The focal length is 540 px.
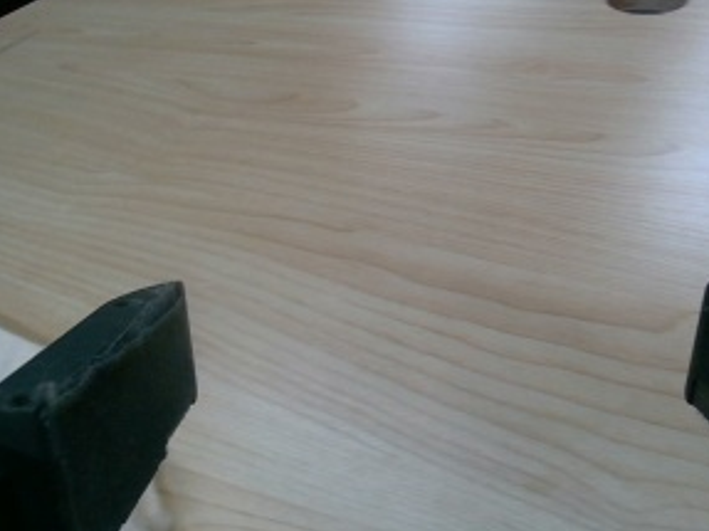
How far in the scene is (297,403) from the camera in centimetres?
18.0

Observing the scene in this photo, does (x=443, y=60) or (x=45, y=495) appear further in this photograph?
(x=443, y=60)

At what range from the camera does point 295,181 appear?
0.267 meters

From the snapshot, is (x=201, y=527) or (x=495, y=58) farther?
(x=495, y=58)

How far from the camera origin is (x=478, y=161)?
252mm

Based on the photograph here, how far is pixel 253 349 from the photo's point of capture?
19.9 cm

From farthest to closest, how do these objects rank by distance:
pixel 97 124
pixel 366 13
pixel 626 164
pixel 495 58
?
pixel 366 13 → pixel 97 124 → pixel 495 58 → pixel 626 164

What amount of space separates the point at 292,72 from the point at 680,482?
12.16 inches

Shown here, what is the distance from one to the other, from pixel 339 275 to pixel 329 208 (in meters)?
0.043

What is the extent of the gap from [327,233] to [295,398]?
0.081 metres

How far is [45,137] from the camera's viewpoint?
0.349 m

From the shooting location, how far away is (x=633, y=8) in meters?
0.332

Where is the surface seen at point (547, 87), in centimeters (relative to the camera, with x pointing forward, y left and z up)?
(28.6, -10.5, 9.7)

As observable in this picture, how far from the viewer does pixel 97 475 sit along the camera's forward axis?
0.222 ft

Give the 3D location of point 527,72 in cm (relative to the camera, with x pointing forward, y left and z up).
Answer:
(30.1, -9.9, 11.0)

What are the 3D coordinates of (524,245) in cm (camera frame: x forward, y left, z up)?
(20.9, -6.8, 0.8)

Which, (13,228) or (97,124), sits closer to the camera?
(13,228)

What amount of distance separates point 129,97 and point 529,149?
264mm

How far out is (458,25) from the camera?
0.358 metres

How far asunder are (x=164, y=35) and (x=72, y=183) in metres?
0.190

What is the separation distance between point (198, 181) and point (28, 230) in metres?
0.086

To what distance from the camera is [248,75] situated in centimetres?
35.9

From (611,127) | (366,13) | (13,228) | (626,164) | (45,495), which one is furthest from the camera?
(366,13)
